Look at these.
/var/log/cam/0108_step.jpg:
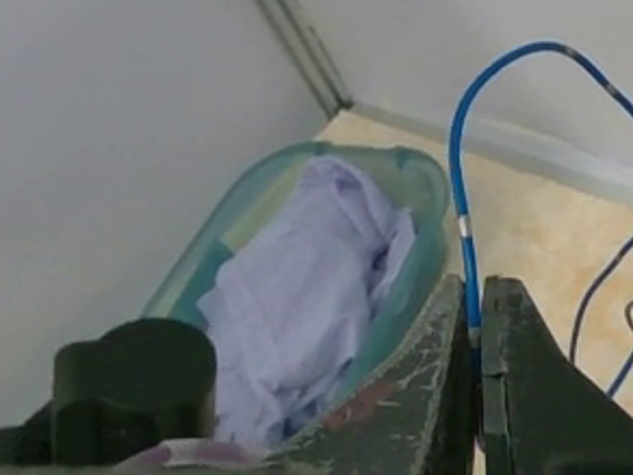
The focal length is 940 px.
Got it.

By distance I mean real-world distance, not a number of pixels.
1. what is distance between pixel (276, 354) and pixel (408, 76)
37.3 cm
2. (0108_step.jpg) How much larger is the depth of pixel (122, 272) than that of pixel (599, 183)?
20.1 cm
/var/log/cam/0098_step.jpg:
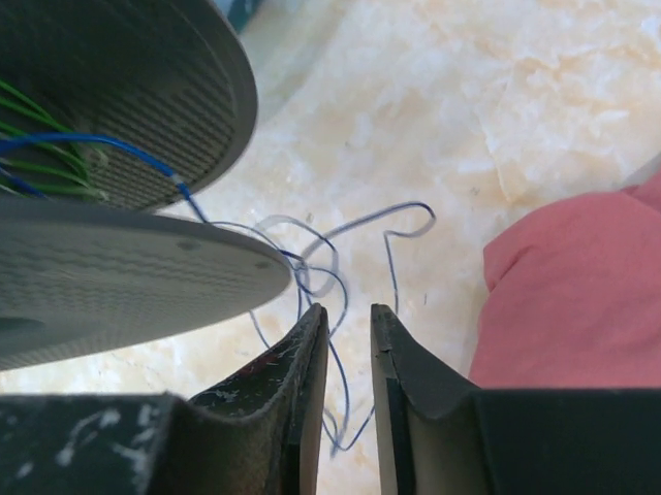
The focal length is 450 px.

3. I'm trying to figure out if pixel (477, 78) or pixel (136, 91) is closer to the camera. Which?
pixel (136, 91)
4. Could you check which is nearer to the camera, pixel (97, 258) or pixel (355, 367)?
pixel (97, 258)
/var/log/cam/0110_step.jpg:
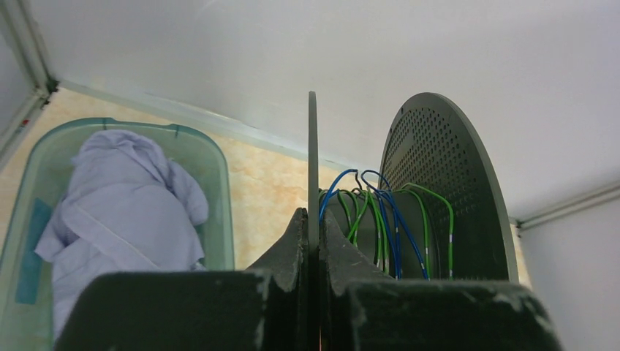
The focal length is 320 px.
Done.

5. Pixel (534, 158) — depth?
68.9 cm
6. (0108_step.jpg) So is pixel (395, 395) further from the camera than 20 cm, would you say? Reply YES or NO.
NO
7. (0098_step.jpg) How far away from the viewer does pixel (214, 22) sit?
11.8 cm
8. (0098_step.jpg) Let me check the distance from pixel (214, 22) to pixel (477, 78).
24.8 cm
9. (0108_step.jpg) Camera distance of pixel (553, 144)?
92.1 cm
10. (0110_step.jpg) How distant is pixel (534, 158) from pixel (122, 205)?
78.9 cm
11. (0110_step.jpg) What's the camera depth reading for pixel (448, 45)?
47.4 cm
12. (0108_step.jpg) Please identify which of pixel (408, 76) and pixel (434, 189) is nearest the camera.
pixel (434, 189)
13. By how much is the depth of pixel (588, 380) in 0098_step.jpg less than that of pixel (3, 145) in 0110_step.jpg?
26.4 cm
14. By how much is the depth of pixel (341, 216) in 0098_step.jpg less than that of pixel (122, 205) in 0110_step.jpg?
6.8 cm
